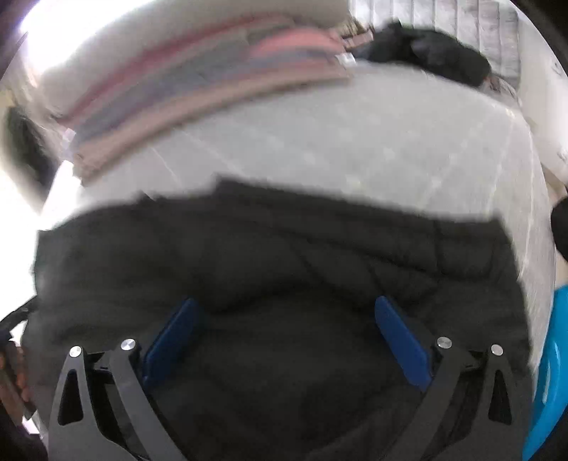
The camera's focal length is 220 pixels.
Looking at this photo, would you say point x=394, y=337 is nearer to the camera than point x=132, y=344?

No

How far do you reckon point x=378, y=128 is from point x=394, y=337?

27.2 cm

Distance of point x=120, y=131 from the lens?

39.9 cm

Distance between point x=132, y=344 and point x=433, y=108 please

49.4 cm

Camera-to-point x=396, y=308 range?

9.3 cm

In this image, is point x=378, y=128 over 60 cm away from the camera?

No

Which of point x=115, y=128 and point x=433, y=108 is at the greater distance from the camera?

Point x=115, y=128

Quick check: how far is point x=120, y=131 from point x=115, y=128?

3.5 cm

